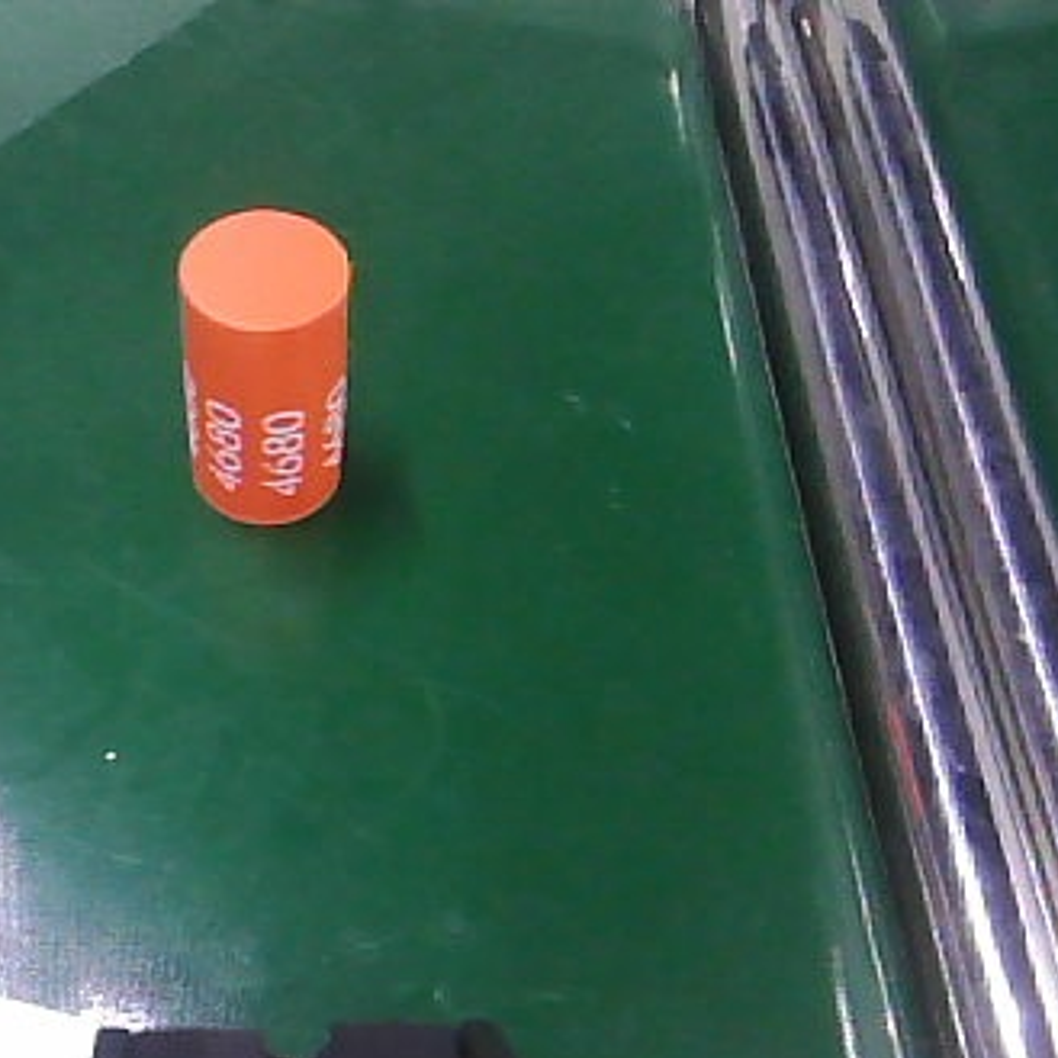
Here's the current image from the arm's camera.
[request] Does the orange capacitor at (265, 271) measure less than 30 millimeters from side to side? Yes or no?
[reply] no
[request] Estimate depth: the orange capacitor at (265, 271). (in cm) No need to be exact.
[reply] 41
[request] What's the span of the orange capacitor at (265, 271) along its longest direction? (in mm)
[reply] 86
